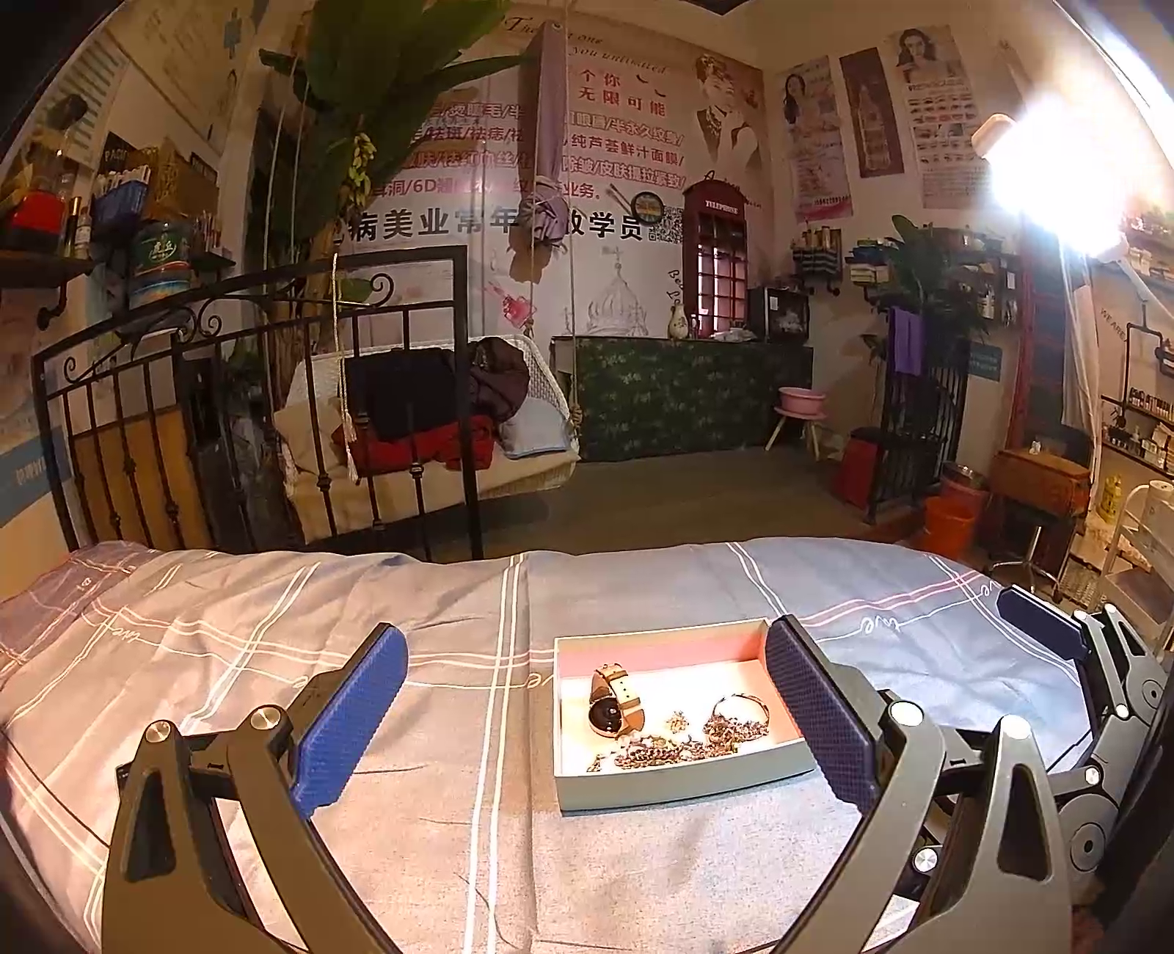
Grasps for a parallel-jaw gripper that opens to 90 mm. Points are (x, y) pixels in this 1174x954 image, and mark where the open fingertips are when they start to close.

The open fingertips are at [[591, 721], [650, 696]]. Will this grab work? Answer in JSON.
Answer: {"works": true}

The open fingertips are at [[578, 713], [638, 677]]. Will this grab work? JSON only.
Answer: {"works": true}

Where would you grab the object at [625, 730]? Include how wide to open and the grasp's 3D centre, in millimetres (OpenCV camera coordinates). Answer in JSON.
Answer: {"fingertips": [[584, 713], [646, 689]], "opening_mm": 57, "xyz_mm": [24, 166, 335]}

